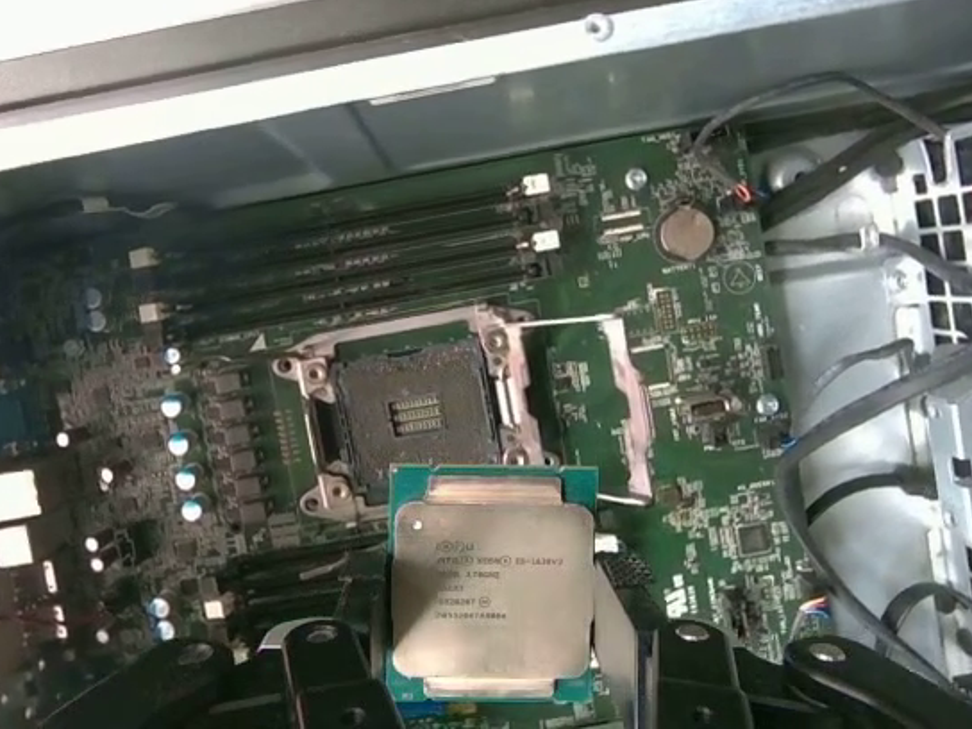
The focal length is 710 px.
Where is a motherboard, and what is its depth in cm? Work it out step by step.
Location: (227, 372)
Edges: (69, 481), (781, 387)
Apparent size = sqrt((781 - 69)^2 + (481 - 387)^2) = 718 px
True size ≈ 28.6 cm
Distance from the camera = focal length * true size / apparent size = 710 * 28.6 / 718 = 28.3 cm
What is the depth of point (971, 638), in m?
0.289
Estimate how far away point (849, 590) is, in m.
0.269
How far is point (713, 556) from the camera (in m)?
0.280
